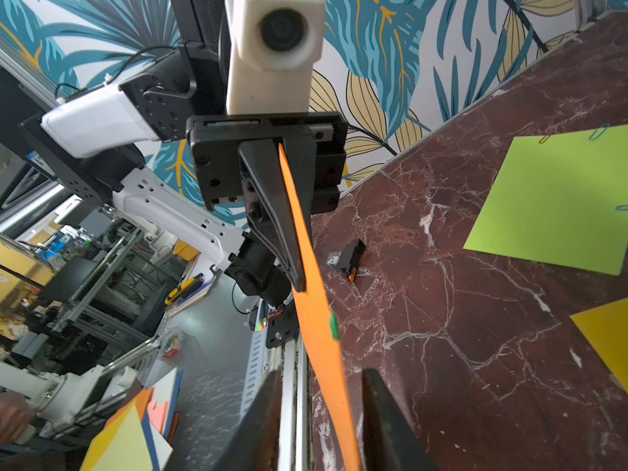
Q: Suppose someone nudged the lime green document at (x=551, y=218) closer to the gripper. In the camera's view, would it shift left or right?
[A] left
[B] right
A: [A] left
Q: From the camera's view, which way should the gripper move to reach the lime green document at (x=551, y=218): right or left?
[A] right
[B] left
A: [A] right
Q: Pushing the blue paperclip at (x=624, y=208) from its right side in the image, would it travel toward the middle or the edge of the photo?
[A] the edge
[B] the middle
A: [B] the middle
